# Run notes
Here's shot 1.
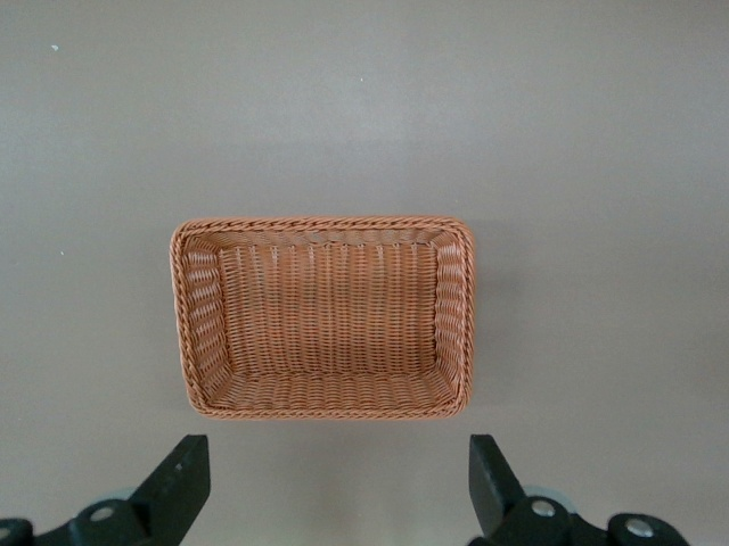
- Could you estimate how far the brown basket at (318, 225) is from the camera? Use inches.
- ~18.9 inches.
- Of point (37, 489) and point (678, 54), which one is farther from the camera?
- Point (37, 489).
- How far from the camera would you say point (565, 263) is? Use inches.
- ~21.5 inches.
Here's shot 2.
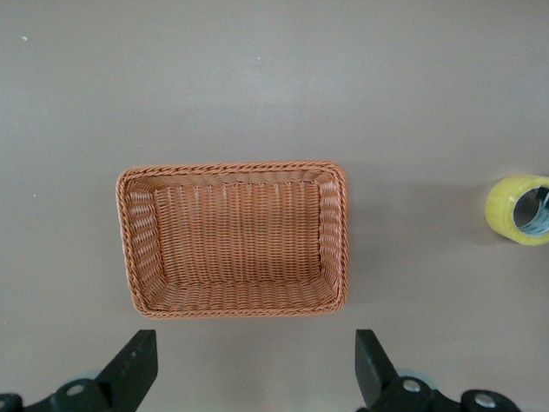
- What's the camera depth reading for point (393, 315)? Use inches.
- ~23.1 inches.
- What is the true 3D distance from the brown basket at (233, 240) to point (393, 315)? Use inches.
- ~12.3 inches.
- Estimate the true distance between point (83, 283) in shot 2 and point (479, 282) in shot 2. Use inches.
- ~27.1 inches.
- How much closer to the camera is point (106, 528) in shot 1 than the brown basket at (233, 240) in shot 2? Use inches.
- 18.3 inches.
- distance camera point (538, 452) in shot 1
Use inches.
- ~23.5 inches.
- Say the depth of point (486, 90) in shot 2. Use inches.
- ~20.4 inches.
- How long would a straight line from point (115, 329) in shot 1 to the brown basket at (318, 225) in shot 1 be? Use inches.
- ~12.4 inches.
